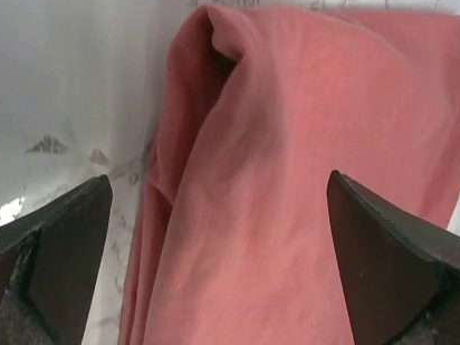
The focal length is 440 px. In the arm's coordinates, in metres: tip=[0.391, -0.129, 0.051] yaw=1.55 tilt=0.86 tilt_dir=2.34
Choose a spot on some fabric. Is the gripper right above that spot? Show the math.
Fabric: pixel (357, 105)
Spot straight below the gripper: (202, 179)
Gap right in the picture ≈ 0.105 m
Gap up in the picture ≈ 0.008 m
Picture right, in the arm's axes = (cos(yaw), sin(yaw)) = (cos(1.55), sin(1.55)) = (0.021, 1.000)
Picture up, in the arm's axes = (-sin(yaw), cos(yaw)) = (-1.000, 0.021)
Move = gap right × picture right + gap up × picture up = 0.105 × (0.021, 1.000) + 0.008 × (-1.000, 0.021) = (-0.006, 0.105) m
Target = tip + move = (0.391, -0.129) + (-0.006, 0.105) = (0.385, -0.024) m
Distance to move = √((-0.006)² + 0.105²) = 0.105 m
Lined up (within 0.02 m)? 0.105 ≥ 0.02, so no
